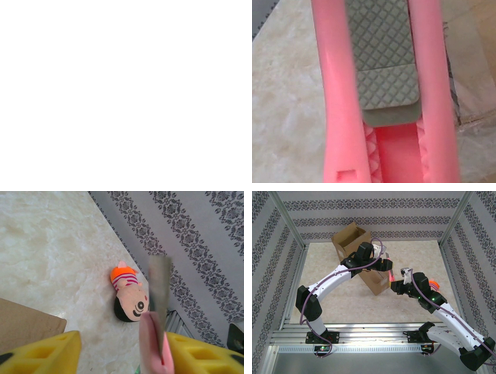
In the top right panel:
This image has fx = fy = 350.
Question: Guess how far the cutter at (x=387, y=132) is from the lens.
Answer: 8.0 cm.

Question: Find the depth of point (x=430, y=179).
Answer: 7.4 cm.

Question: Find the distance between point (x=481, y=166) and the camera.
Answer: 21.6 cm.

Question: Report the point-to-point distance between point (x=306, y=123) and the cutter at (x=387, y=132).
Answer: 44.4 cm.

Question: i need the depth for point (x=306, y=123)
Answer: 51.0 cm.

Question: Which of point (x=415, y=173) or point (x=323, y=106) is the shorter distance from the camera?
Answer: Point (x=415, y=173).

